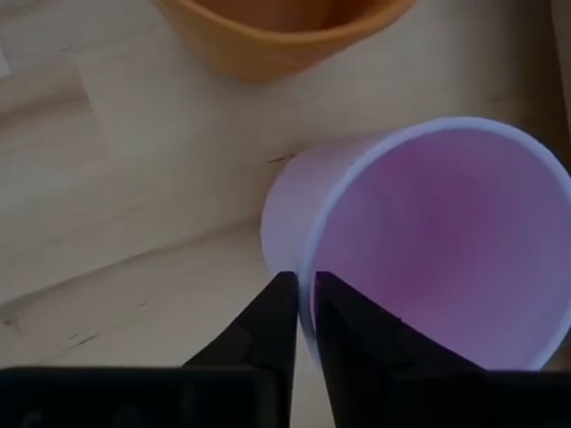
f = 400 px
Is 50 millimeters more than the distance from the fingertips to the orange mug? (yes/no) No
